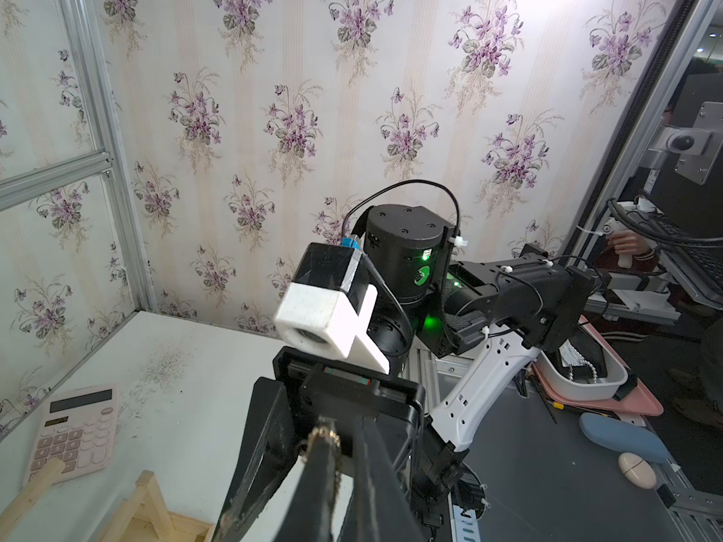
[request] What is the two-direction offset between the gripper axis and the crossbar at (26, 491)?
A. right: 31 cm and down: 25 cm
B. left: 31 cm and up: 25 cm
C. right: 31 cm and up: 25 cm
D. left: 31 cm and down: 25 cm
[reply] D. left: 31 cm and down: 25 cm
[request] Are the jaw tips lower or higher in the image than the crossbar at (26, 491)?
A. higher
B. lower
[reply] A. higher
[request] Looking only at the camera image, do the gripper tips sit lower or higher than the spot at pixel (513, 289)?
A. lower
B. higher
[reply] A. lower
